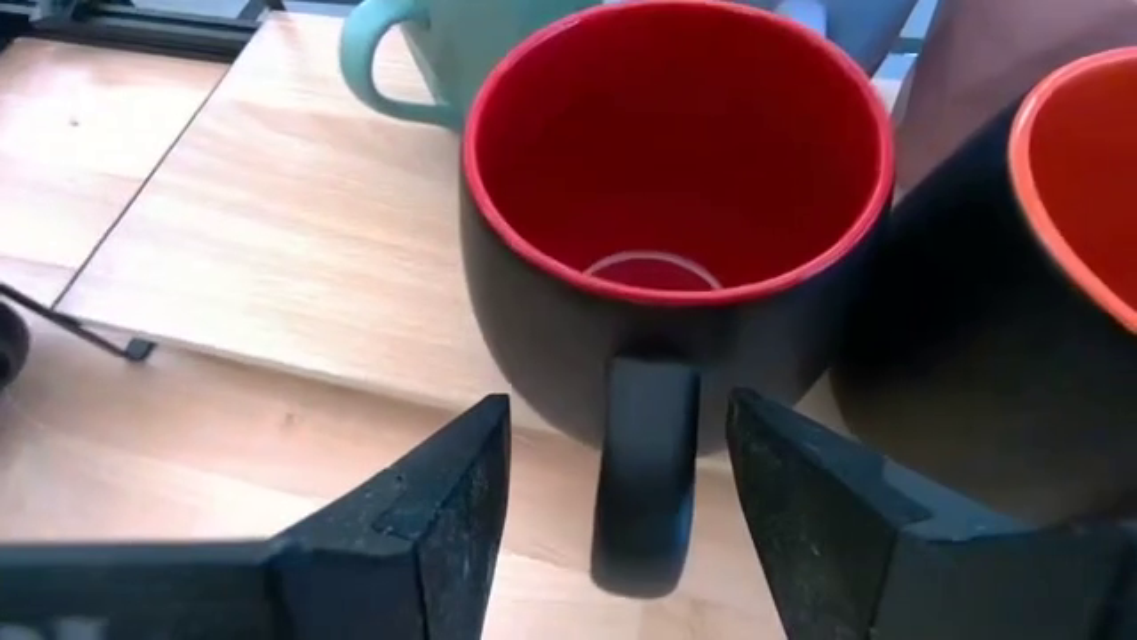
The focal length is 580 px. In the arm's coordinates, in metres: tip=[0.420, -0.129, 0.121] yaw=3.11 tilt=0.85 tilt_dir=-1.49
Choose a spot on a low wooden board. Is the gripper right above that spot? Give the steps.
Low wooden board: at (267, 232)
Where the gripper would land: (626, 420)
Gap right in the picture ~ -0.155 m
Gap up in the picture ~ 0.115 m
Picture right, in the arm's axes = (cos(yaw), sin(yaw)) = (cos(3.11), sin(3.11)) = (-1.000, 0.032)
Picture up, in the arm's axes = (-sin(yaw), cos(yaw)) = (-0.032, -1.000)
Move = gap right * picture right + gap up * picture up = -0.155 * (-1.000, 0.032) + 0.115 * (-0.032, -1.000) = (0.151, -0.120) m
Goal = tip + move = (0.420, -0.129) + (0.151, -0.120) = (0.571, -0.249) m
Length of the move = sqrt(0.151**2 + (-0.120)**2) = 0.193 m
Lined up (within 0.02 m)? 0.193 >= 0.02, so no
